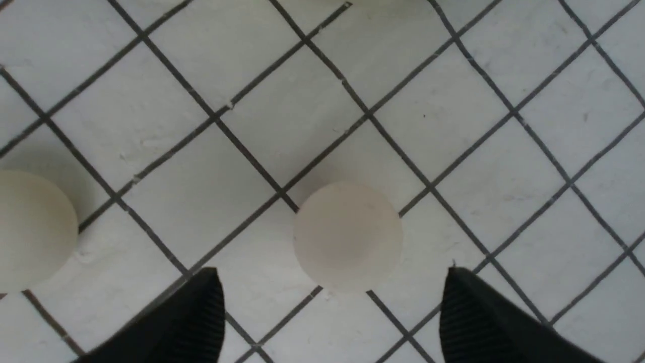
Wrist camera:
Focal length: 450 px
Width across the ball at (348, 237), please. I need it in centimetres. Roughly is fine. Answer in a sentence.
The span of the ball at (348, 237) from edge to edge is 4 centimetres.
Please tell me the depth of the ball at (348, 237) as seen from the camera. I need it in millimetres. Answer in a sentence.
The estimated depth of the ball at (348, 237) from the camera is 153 millimetres.
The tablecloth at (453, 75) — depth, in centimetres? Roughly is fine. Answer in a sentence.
The distance between the lens and the tablecloth at (453, 75) is 19 centimetres.
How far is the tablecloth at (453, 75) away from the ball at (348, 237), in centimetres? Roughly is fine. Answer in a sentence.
The straight-line distance between the tablecloth at (453, 75) and the ball at (348, 237) is 9 centimetres.
